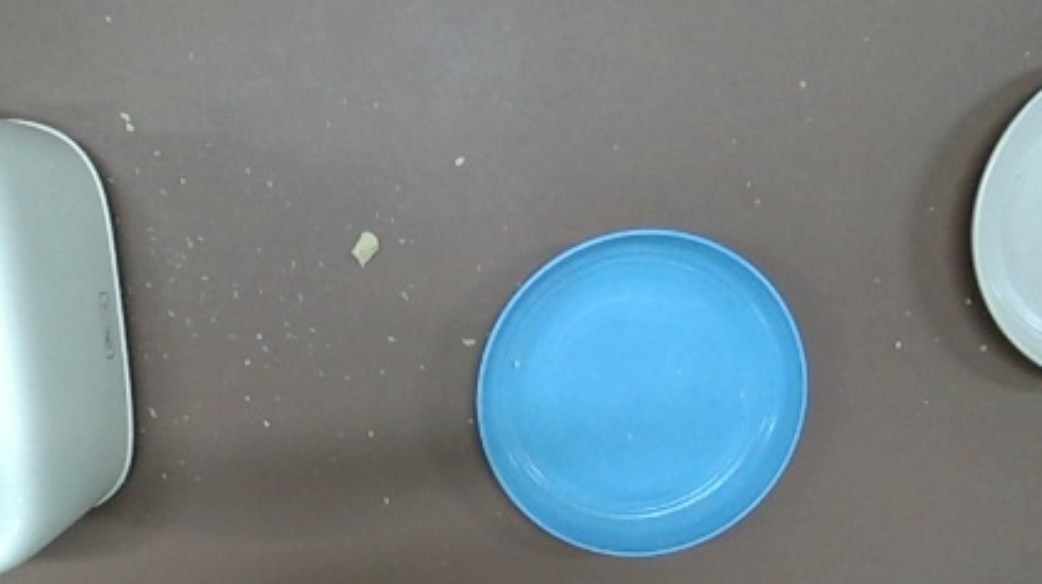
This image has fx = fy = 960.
1. 9.8 in wide hole, the plate at pixel (x=647, y=369) pass or not
Answer yes or no.
Yes.
2. The plate at pixel (x=647, y=369) is how far from the camera (inches)? Roughly is fine. Digits only.
23
